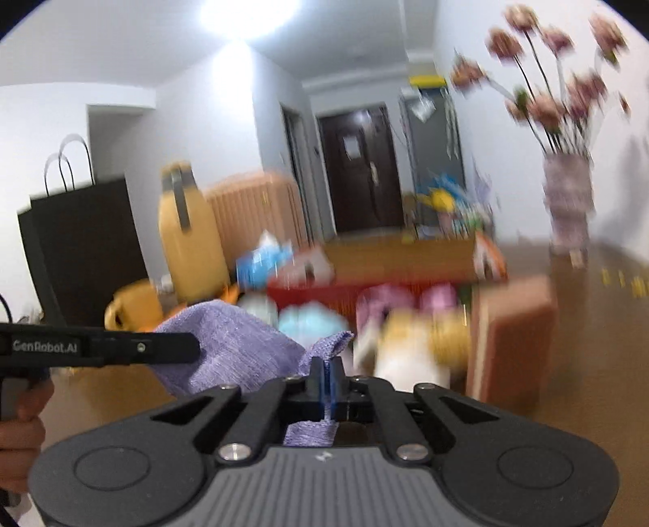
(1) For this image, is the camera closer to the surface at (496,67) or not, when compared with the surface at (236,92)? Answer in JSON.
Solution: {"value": true}
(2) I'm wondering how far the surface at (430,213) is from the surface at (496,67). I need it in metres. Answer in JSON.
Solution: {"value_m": 1.99}
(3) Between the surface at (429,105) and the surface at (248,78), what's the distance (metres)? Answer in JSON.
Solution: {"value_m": 1.90}
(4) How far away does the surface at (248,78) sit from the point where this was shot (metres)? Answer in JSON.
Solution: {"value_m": 2.46}
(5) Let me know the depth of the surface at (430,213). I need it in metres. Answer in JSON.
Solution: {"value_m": 3.03}
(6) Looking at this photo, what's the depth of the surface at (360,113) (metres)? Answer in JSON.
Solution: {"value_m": 4.27}
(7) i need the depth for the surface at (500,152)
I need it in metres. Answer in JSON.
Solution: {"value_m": 1.49}
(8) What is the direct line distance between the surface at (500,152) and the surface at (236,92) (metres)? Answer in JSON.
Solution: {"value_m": 2.56}
